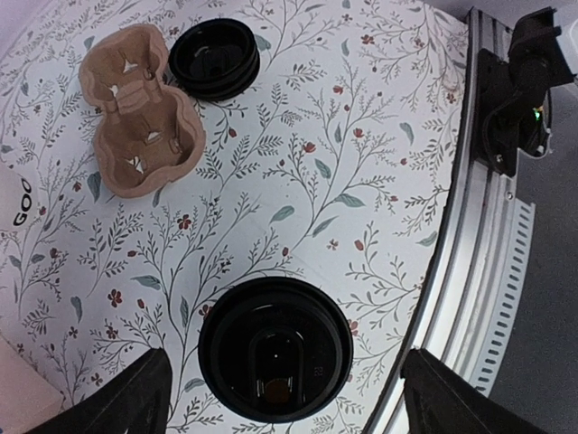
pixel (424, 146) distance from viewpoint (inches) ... 12.3
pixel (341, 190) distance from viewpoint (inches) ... 11.7
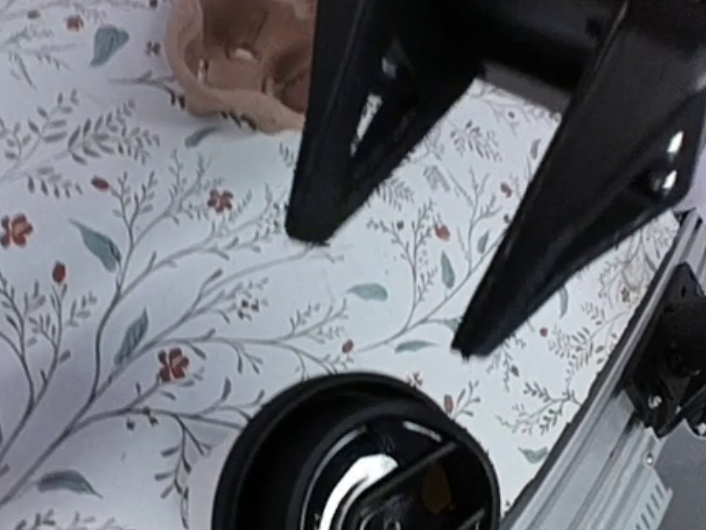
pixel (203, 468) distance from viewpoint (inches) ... 9.1
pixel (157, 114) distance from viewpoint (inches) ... 11.0
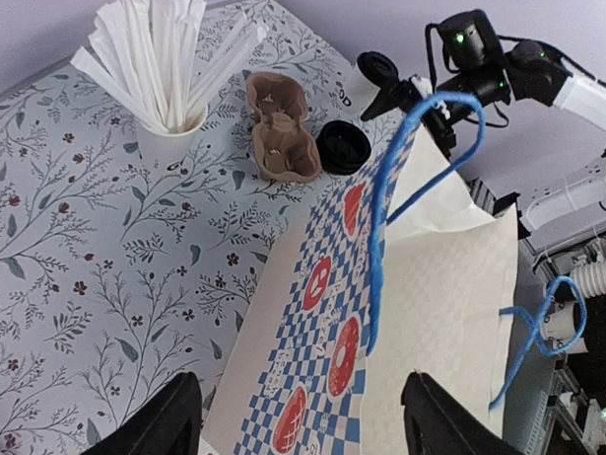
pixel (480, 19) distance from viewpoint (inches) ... 12.2
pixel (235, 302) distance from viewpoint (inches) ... 16.0
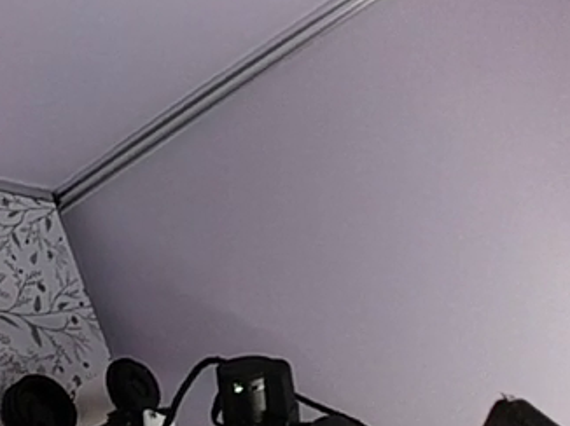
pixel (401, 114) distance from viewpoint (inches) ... 33.7
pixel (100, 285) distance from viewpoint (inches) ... 38.9
